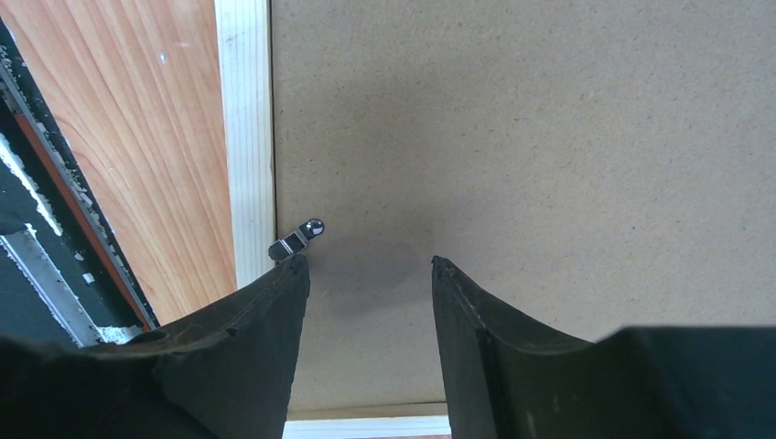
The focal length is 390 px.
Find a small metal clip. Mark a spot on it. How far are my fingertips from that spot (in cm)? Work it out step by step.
Where the fingertips would meet: pixel (368, 264), depth ≈ 14.9 cm
Small metal clip: pixel (296, 240), depth ≈ 15.3 cm
Forward = object depth − fingertip depth = 15.3 − 14.9 = 0.4 cm
Right of the fingertips ≈ -2.8 cm
Down from the fingertips ≈ -0.9 cm
Total distance = √(forward² + right² + down²) = √(0.4² + (-2.8)² + (-0.9)²) = 3.0 cm
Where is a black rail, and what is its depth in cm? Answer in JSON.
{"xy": [37, 257], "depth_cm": 14.6}
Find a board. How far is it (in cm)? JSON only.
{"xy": [531, 128], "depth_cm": 15.0}
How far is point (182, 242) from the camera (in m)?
0.156
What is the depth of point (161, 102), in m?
0.134
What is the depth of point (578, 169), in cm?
15.7
